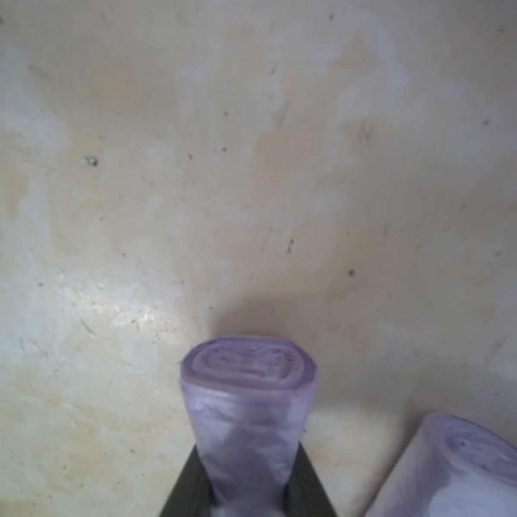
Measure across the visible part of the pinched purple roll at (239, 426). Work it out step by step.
Physical size ≈ 2.8 cm
Opposite edges: (191, 426), (304, 426)
Size in pixels = 304 − 191 = 113 px
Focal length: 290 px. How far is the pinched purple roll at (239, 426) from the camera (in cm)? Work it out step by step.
Depth = focal length × physical size / size in pixels = 290 × 2.8 / 113 = 7.2 cm
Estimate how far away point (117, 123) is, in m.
0.078
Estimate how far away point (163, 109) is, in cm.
7.6
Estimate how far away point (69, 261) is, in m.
0.091
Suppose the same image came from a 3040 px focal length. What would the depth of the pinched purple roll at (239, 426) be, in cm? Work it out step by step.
Depth = focal length × physical size / size in pixels = 3040 × 2.8 / 113 = 75.3 cm
